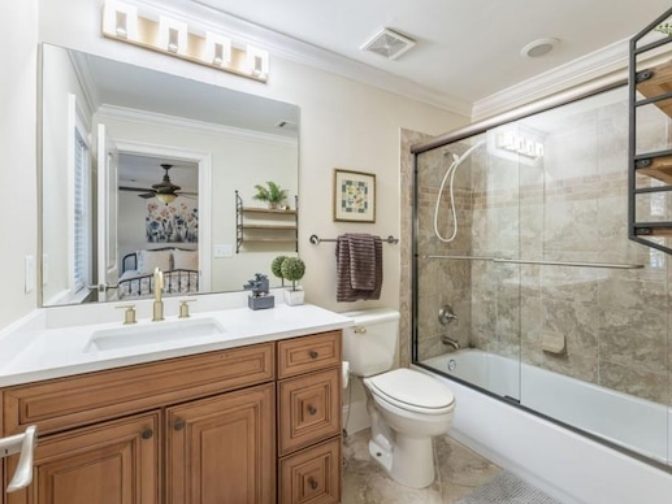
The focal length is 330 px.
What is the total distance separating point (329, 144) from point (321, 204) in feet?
1.24

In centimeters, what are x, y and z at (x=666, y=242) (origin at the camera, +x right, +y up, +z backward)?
(179, 5, -174)

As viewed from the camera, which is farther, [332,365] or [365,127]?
[365,127]

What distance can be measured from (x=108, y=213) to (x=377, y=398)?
1.57 metres

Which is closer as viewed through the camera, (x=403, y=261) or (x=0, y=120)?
(x=0, y=120)

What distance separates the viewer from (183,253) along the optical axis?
1.66m

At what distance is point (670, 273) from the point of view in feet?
5.84

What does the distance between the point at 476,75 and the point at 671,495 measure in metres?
2.35

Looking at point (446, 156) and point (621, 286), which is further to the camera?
point (446, 156)

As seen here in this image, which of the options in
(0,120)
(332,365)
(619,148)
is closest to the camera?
(0,120)

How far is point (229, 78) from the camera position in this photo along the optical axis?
68.6 inches

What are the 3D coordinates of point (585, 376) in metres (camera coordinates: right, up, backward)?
(1.59, -0.79, -2.08)

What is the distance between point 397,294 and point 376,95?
1.37 m

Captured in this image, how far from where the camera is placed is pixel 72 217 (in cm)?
143

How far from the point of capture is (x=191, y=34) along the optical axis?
1644 millimetres

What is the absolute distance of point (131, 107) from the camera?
154cm

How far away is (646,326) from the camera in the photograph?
6.12 ft

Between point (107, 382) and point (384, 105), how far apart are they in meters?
2.12

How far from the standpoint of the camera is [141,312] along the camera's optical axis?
5.07 ft

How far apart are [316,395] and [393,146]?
1.69 m

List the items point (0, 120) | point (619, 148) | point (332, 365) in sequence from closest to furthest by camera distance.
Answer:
point (0, 120) → point (332, 365) → point (619, 148)

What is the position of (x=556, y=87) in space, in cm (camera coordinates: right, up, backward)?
(147, 109, -214)

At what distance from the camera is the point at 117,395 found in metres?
1.05
